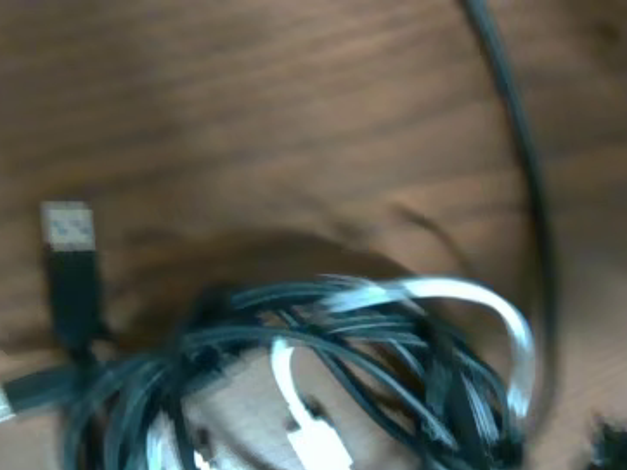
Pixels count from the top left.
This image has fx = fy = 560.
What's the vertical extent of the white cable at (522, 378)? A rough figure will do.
16 mm
